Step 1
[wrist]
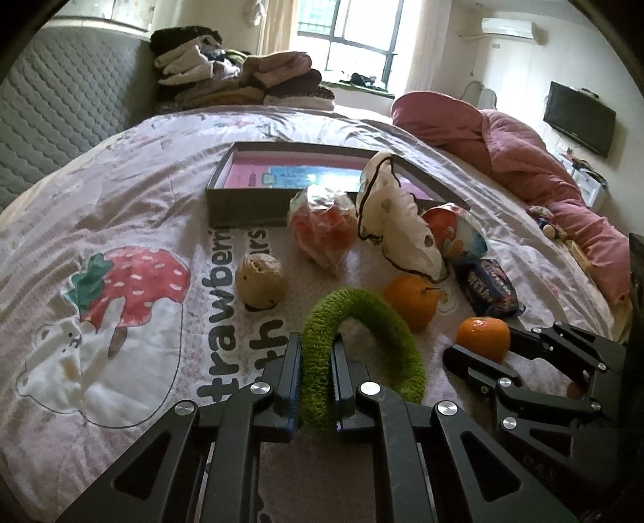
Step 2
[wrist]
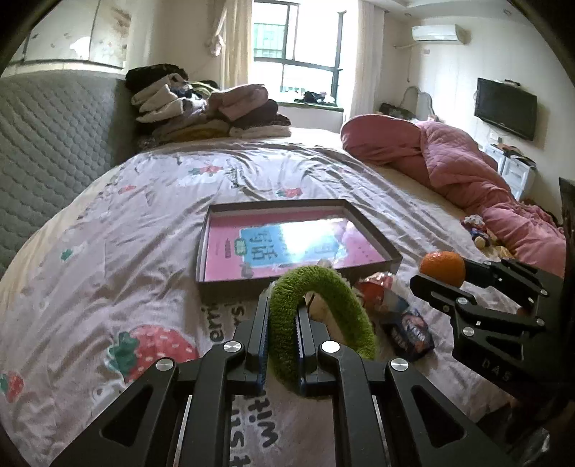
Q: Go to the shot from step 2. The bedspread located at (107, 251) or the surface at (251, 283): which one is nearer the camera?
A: The surface at (251, 283).
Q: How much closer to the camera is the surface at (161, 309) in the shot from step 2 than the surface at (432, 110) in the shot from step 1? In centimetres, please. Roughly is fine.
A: 49 cm.
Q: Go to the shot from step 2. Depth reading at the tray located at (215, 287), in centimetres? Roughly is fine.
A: 26 cm.
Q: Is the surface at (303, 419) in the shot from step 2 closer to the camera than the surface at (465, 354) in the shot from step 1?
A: No.
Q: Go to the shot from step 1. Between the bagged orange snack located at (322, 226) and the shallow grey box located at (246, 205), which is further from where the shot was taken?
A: The shallow grey box.
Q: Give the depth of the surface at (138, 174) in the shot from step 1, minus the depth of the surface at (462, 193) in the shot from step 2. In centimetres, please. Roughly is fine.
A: -30 cm.
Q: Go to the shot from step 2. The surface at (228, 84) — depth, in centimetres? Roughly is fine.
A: 202 cm.
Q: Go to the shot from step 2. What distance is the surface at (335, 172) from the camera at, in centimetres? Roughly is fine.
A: 68 cm.
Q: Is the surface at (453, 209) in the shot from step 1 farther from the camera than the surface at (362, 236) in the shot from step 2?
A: No.
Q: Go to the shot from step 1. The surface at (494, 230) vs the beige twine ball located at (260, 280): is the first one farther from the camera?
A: Yes.
